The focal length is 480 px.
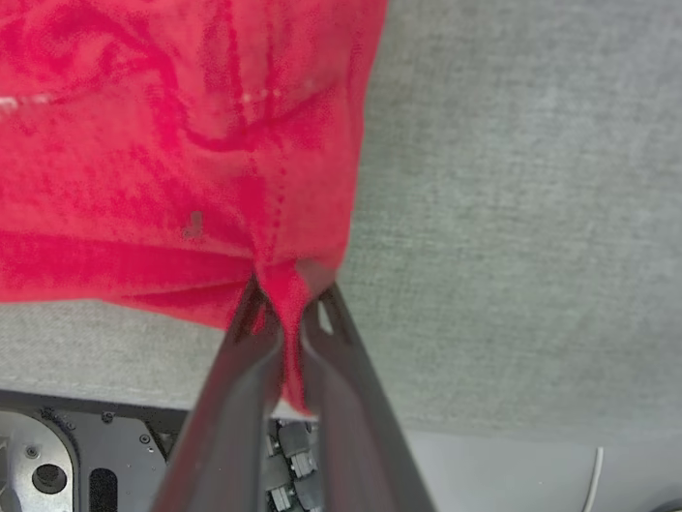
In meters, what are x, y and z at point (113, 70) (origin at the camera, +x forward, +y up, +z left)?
(0.092, 0.038, 0.047)

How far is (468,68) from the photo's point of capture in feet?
0.320

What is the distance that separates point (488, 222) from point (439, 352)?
0.117 ft

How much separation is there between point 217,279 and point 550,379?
0.294 ft

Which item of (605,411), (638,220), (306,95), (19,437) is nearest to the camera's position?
(306,95)

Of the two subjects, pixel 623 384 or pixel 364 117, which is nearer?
pixel 364 117

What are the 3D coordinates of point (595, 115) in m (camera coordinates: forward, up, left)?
(0.103, 0.029, -0.053)

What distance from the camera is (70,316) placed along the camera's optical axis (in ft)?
0.397

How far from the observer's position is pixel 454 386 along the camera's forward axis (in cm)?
12.8

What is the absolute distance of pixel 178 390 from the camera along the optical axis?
134 mm

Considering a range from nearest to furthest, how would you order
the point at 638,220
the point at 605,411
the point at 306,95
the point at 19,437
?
the point at 306,95
the point at 638,220
the point at 605,411
the point at 19,437

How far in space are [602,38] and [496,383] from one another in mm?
83

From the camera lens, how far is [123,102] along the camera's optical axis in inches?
3.71

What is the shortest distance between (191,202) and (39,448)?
315 mm

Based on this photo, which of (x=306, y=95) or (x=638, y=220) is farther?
(x=638, y=220)

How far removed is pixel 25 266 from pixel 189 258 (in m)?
0.042

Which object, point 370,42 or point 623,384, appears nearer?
point 370,42

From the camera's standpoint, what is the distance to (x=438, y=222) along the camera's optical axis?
0.360 ft

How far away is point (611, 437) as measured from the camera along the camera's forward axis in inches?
5.58

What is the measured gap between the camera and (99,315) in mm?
121

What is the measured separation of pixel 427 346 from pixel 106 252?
8.2 cm

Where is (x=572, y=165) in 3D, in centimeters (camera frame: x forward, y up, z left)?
(10.7, 2.0, -4.9)

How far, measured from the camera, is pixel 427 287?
0.116 meters
